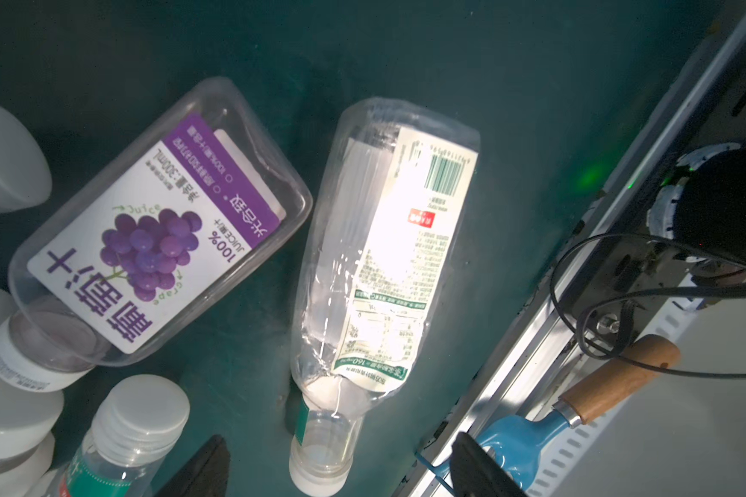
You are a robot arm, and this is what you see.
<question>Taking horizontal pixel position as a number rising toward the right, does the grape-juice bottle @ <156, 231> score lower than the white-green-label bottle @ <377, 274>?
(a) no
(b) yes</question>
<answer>(b)</answer>
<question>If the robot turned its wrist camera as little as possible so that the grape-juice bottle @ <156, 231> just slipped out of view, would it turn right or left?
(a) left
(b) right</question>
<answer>(b)</answer>
